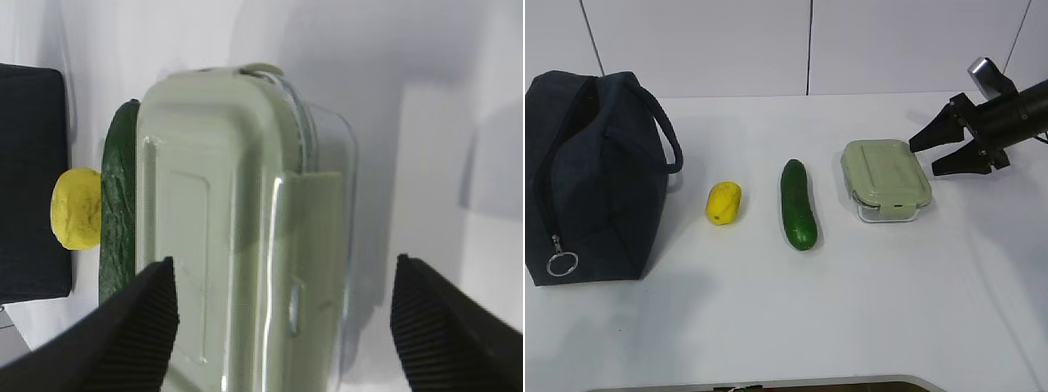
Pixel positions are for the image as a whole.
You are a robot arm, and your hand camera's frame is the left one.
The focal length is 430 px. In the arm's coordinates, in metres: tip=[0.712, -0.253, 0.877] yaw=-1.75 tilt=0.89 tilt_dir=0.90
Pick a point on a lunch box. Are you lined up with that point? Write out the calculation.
Lunch box: pixel (241, 241)
Spot straight below the gripper: (404, 257)
Error right in the picture ≈ -0.022 m
Error up in the picture ≈ 0.010 m
Picture right, in the arm's axes = (cos(yaw), sin(yaw)) = (cos(-1.75), sin(-1.75)) = (-0.178, -0.984)
Picture up, in the arm's axes = (-sin(yaw), cos(yaw)) = (0.984, -0.178)
Move = error right * picture right + error up * picture up = -0.022 * (-0.178, -0.984) + 0.010 * (0.984, -0.178) = (0.014, 0.020) m
Target = tip + move = (0.712, -0.253) + (0.014, 0.020) = (0.726, -0.233) m
Length of the move = sqrt(0.014^2 + 0.020^2) = 0.024 m
Lined up (within 0.02 m)? 0.024 >= 0.02, so no
